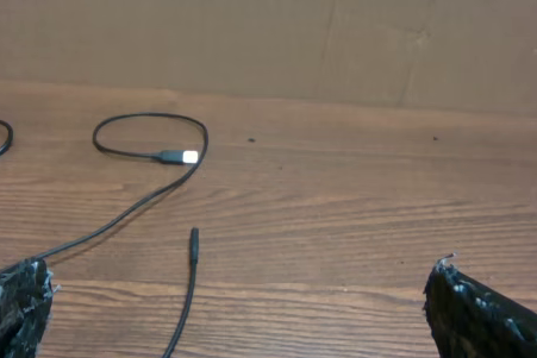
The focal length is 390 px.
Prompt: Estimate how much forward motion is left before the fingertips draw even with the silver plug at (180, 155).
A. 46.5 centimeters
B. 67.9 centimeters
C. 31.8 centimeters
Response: C

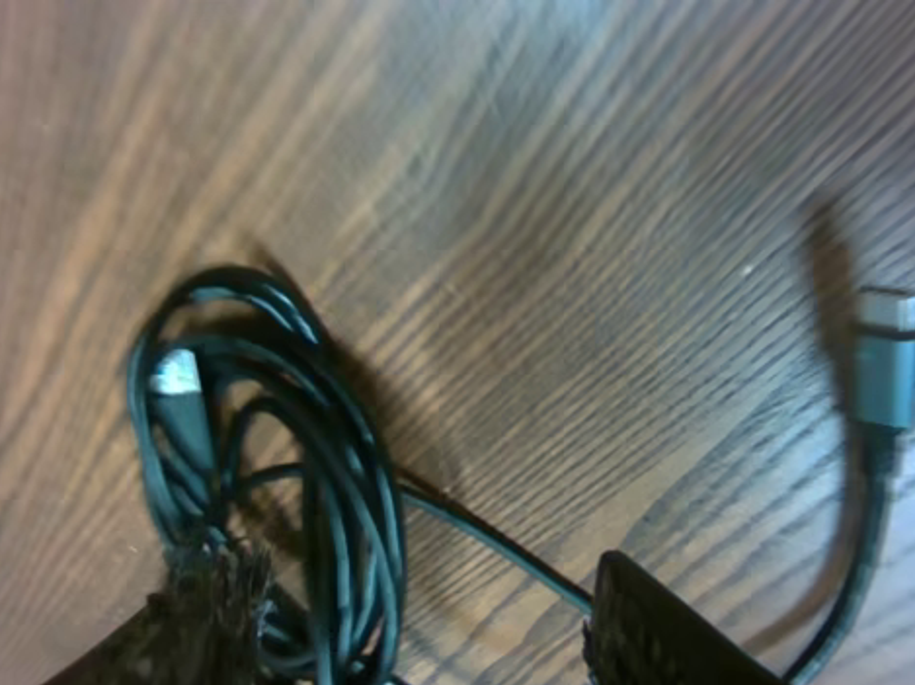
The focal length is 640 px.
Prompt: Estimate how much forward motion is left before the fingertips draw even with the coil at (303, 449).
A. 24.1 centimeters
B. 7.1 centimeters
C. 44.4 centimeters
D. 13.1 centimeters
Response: B

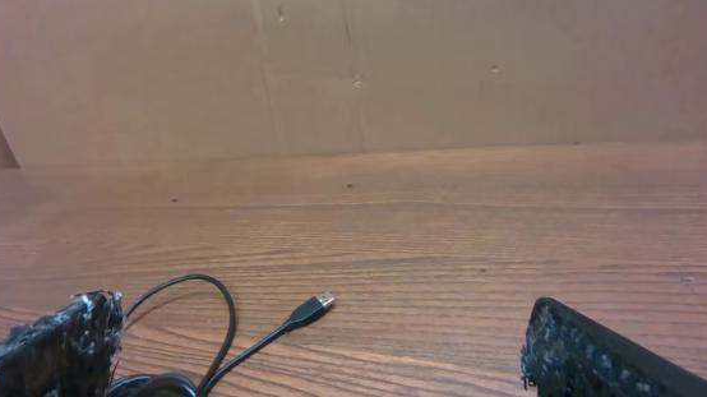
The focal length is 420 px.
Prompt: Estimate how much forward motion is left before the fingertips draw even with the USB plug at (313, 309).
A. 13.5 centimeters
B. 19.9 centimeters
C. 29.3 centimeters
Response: B

